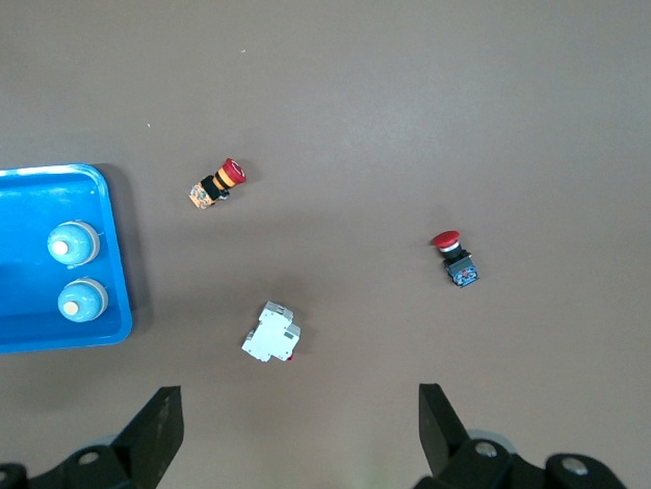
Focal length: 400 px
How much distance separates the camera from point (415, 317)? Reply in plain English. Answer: Point (415, 317) is at a depth of 0.618 m.
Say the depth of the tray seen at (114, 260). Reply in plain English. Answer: Measured from the camera, the tray seen at (114, 260) is 0.570 m away.
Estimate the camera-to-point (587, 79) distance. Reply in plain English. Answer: From the viewpoint of this photo, point (587, 79) is 0.550 m away.
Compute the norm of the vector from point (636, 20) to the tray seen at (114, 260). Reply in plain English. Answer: The straight-line distance between point (636, 20) and the tray seen at (114, 260) is 0.787 m.
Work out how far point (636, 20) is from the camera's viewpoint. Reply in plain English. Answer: From where the picture was taken, point (636, 20) is about 0.536 m away.
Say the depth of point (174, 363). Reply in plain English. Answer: In this image, the depth of point (174, 363) is roughly 0.634 m.
